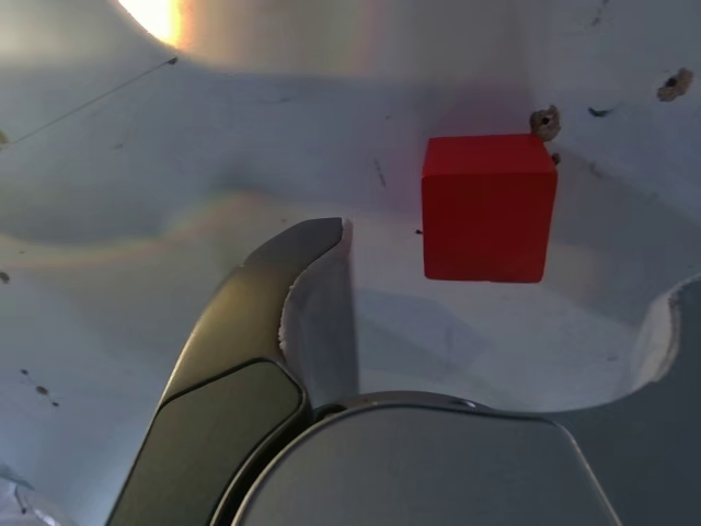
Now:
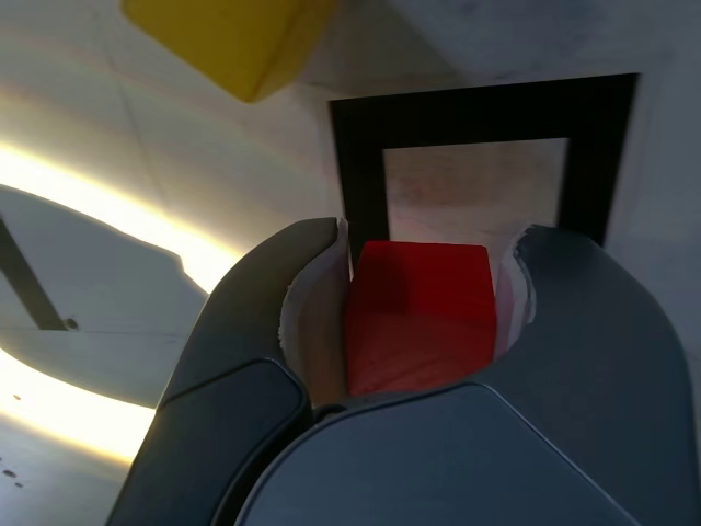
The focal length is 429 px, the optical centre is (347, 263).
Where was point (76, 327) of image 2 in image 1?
[5, 138]
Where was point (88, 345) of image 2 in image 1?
[26, 162]
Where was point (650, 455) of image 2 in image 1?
on the gripper
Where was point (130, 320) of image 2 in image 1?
[45, 97]
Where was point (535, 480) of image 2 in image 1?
on the gripper
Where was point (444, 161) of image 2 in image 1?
out of view
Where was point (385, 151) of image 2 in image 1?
out of view
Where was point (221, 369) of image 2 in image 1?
on the gripper
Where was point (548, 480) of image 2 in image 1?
on the gripper
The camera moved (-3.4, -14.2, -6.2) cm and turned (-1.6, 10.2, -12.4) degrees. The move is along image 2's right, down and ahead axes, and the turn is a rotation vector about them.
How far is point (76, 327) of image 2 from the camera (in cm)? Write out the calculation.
Match in image 1: (5, 138)
Lens distortion: small
Without the rotation = (5, 138) rotated by (1.6, -10.2, 12.4) degrees = (-101, 8)
Shift in y = 8 - 327 = -319 px
Pixels from centre = 8 - 263 = -255 px
Depth = (focal length · move down - pixels from centre · move ahead) / shift = (429 · (-14.2) - (-255) · (-6.2)) / (-319) = (-6091.8 - 1581) / (-319) = -7672.8 / (-319) = 24.1 cm
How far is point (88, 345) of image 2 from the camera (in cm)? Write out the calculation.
Match in image 1: (26, 162)
Lens distortion: small
Without the rotation = (26, 162) rotated by (1.6, -10.2, 12.4) degrees = (-78, 43)
Shift in y = 43 - 345 = -302 px
Pixels from centre = 43 - 263 = -220 px
Depth = (focal length · move down - pixels from centre · move ahead) / shift = (429 · (-14.2) - (-220) · (-6.2)) / (-302) = (-6091.8 - 1364) / (-302) = -7455.8 / (-302) = 24.7 cm
